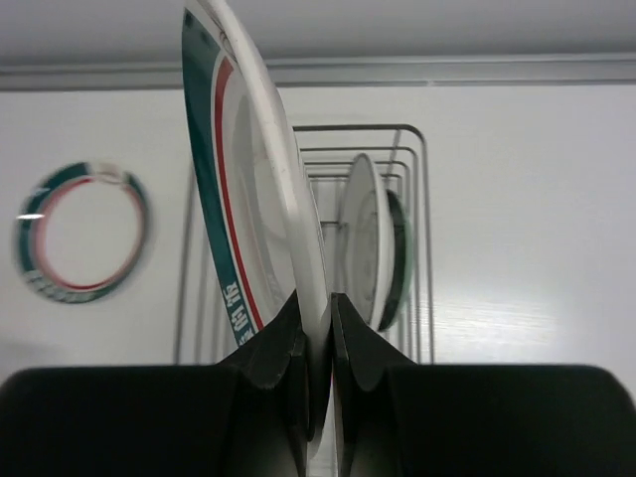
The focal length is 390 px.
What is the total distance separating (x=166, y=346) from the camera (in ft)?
1.636

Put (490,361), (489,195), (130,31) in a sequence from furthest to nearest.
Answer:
(130,31) > (489,195) > (490,361)

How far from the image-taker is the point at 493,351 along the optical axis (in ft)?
1.499

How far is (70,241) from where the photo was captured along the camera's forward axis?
21.36 inches

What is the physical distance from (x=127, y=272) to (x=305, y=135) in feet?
0.996

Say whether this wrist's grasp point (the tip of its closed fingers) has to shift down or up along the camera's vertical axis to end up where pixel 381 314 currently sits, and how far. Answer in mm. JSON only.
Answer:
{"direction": "down", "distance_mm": 38}

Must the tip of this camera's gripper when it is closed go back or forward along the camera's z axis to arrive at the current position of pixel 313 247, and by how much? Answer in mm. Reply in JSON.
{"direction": "back", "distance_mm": 44}

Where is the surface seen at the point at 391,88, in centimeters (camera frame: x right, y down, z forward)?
(9.2, -21.5, 54.3)

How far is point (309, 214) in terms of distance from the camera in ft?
0.345

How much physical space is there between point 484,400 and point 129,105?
66.5 centimetres

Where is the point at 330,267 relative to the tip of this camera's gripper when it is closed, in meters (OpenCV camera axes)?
(0.009, 0.009, 0.340)

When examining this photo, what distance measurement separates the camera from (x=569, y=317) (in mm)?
456

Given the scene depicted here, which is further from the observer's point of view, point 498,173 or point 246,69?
point 498,173

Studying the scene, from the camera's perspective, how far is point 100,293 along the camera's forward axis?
0.519 m

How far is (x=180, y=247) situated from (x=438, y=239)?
339mm

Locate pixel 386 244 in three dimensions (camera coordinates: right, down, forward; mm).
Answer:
(50, 1, 325)

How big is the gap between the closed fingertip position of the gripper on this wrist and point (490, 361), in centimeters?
38.2

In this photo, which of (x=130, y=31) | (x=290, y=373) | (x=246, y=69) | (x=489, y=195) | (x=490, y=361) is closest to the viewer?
(x=290, y=373)

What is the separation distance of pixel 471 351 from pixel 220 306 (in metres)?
0.314

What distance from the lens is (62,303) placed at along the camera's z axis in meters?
0.525

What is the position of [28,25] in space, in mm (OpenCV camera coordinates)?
(-411, -302, 536)

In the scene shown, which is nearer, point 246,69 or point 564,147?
point 246,69

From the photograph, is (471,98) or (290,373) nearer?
(290,373)

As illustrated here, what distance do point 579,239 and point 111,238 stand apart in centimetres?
60.9

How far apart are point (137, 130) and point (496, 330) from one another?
0.559 metres

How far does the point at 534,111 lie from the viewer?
51.4 centimetres

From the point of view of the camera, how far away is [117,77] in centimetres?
59.5
